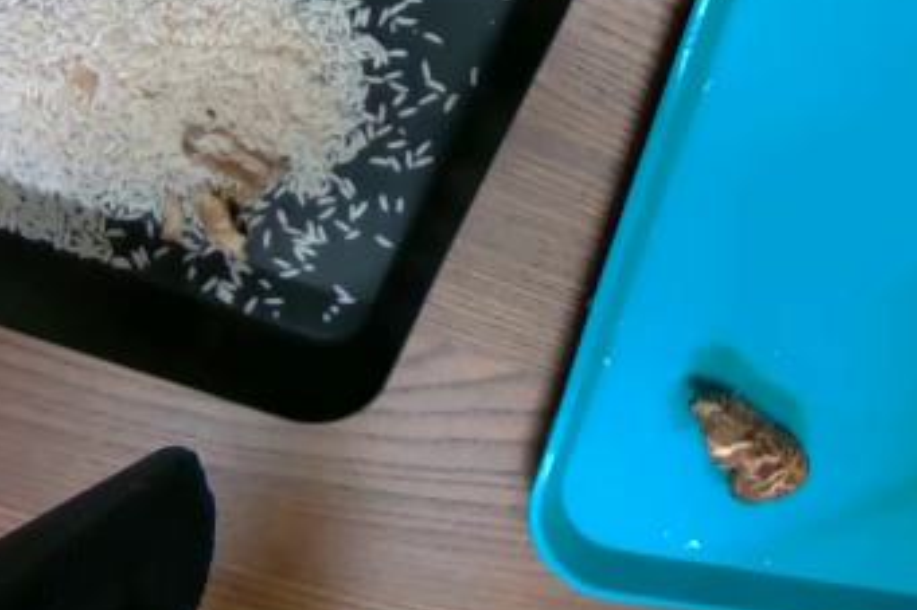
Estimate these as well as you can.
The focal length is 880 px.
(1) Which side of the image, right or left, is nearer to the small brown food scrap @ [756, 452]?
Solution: Right
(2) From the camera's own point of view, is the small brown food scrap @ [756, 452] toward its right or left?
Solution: Right
